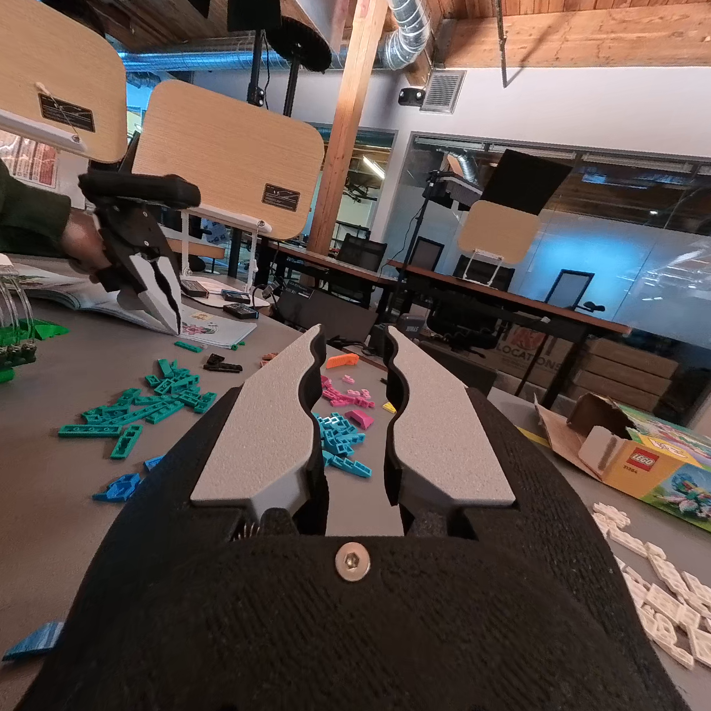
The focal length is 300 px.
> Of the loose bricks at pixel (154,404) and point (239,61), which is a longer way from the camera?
Point (239,61) sits farther back.
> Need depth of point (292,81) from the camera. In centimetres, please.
Somewhere near 185.1 cm.
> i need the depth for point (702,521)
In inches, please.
12.0 in.
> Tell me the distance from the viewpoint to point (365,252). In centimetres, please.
That's 272.3 cm.
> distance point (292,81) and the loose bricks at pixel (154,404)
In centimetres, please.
Around 237.6 cm.
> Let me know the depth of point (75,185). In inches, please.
Roughly 25.3 in.
